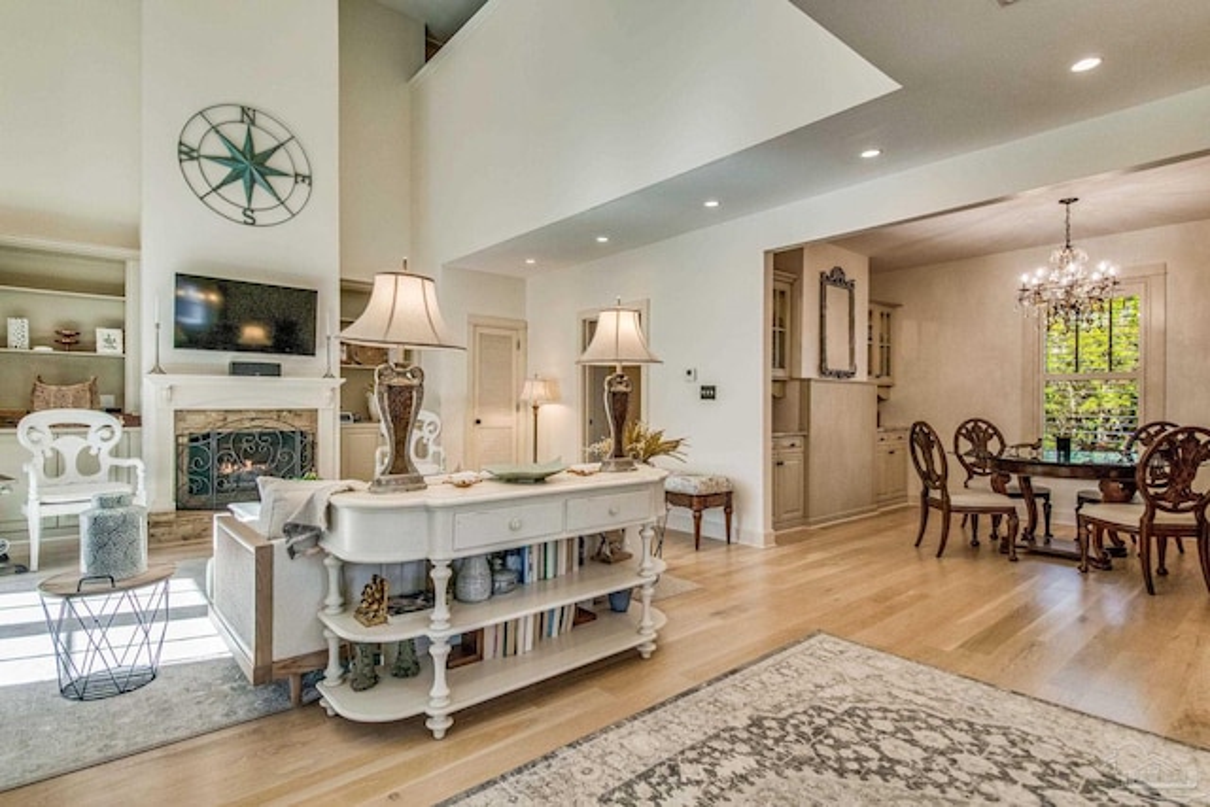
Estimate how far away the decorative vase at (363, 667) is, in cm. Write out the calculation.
Edge pixels: (363, 643), (363, 691)
Real size ≈ 17.7 cm
Apparent size = 691 - 643 = 48 px
Focal length ≈ 610 px
Distance = focal length × real size / apparent size = 610 × 17.7 / 48 = 224.9 cm
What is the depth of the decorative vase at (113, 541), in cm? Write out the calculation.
Edge pixels: (115, 492), (115, 580)
Real size ≈ 35.1 cm
Apparent size = 580 - 492 = 88 px
Distance = focal length × real size / apparent size = 610 × 35.1 / 88 = 243.3 cm
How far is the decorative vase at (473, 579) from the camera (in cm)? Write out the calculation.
Edge pixels: (472, 556), (472, 603)
Real size ≈ 18.6 cm
Apparent size = 603 - 556 = 47 px
Distance = focal length × real size / apparent size = 610 × 18.6 / 47 = 241.4 cm
